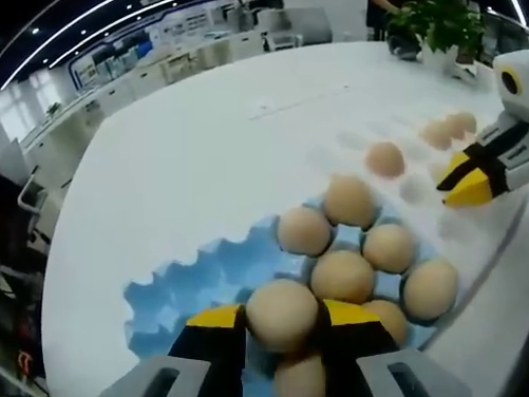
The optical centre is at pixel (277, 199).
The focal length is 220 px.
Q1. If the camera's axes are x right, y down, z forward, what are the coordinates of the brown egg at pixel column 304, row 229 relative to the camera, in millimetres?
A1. 19, 21, 157

